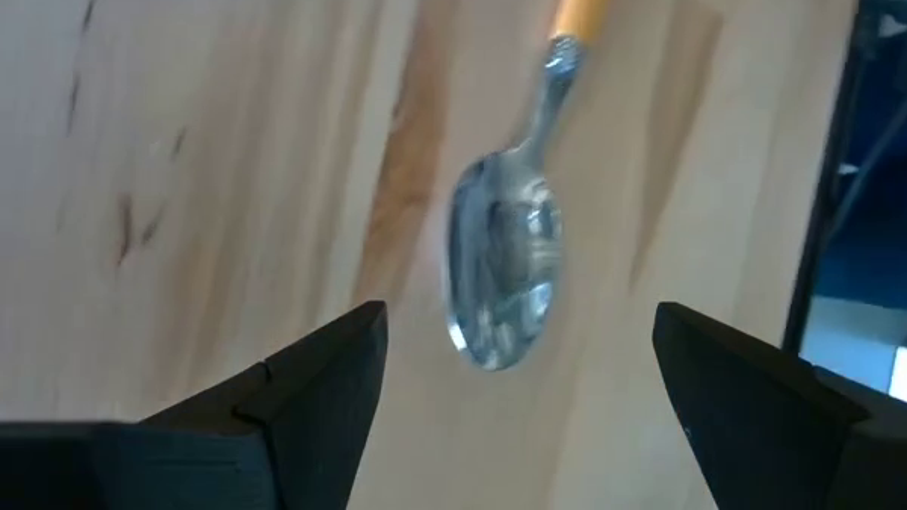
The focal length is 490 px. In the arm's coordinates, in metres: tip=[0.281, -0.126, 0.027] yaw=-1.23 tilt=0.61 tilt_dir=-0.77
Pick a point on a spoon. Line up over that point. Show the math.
Spoon: at (505, 215)
Going straight down, the gripper lands at: (435, 290)
Error right in the image ≈ 0.023 m
Error up in the image ≈ 0.024 m
Image right, in the arm's axes = (cos(yaw), sin(yaw)) = (cos(-1.23), sin(-1.23)) = (0.334, -0.942)
Image up, in the arm's axes = (-sin(yaw), cos(yaw)) = (0.942, 0.334)
Move = error right · image right + error up · image up = 0.023 · (0.334, -0.942) + 0.024 · (0.942, 0.334) = (0.030, -0.014) m
Goal = tip + move = (0.281, -0.126) + (0.030, -0.014) = (0.311, -0.140) m
Distance to move = √(0.030² + (-0.014)²) = 0.033 m
Lined up to begin with (within 0.02 m)? 0.033 ≥ 0.02, so no
